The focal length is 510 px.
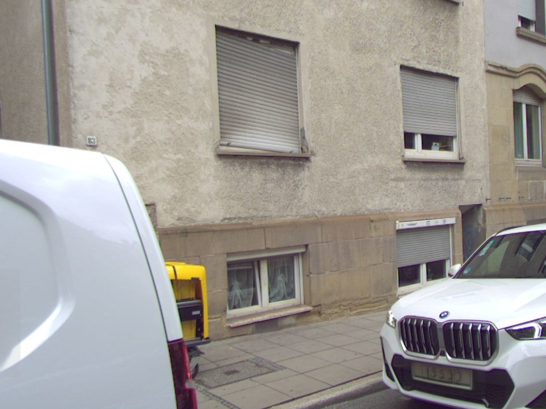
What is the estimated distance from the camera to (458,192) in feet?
33.3

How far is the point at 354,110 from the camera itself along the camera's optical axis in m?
8.47

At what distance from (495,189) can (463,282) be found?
7355 mm

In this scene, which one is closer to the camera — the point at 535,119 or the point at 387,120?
the point at 387,120

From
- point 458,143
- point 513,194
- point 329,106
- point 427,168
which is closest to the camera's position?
point 329,106

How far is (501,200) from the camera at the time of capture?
1115 cm

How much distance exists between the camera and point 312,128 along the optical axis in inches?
313

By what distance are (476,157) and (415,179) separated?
7.08ft

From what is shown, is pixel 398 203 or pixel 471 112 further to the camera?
pixel 471 112

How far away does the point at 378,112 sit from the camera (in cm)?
884

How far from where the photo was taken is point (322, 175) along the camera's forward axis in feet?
26.5

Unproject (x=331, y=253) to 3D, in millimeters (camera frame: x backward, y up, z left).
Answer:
(-7994, -745, -959)

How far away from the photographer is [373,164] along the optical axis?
874 cm

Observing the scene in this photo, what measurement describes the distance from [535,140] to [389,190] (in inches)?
258

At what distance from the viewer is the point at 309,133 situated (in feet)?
26.0

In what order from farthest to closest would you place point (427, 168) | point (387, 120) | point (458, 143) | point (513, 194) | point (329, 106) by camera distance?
point (513, 194) → point (458, 143) → point (427, 168) → point (387, 120) → point (329, 106)

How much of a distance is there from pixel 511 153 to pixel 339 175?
5.46m

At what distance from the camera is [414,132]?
971 centimetres

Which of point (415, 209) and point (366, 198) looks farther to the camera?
point (415, 209)

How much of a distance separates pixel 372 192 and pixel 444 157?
82.9 inches

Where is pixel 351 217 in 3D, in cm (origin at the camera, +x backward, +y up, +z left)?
(-829, -20, -131)

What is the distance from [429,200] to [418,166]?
0.70 m

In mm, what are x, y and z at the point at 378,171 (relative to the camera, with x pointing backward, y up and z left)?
(-8801, 559, -1879)
